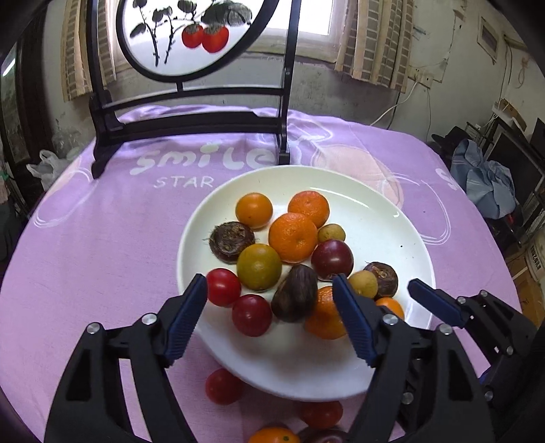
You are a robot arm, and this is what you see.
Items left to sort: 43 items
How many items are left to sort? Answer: 43 items
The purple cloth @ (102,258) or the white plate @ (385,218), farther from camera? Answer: The white plate
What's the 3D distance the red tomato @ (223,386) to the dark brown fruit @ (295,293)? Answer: ~8.5 centimetres
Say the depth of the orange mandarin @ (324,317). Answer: ~13.8 centimetres
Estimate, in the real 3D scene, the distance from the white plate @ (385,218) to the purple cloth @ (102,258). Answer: ~34.3 centimetres
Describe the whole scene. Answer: A white dish full of round, fruit-like items in orange, red, green and dark brown sits on a purple tablecloth, with a few more items lying on the cloth in front of it. Black robotic gripper fingers reach in from the bottom and right. Behind the dish are a black metal frame with a round panel, a window with striped curtains and some clutter at the sides of the room.
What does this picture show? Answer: It shows black robotic grippers near a white dish of colourful, fruit-like items on a purple tablecloth.
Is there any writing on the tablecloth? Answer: Yes, there is.
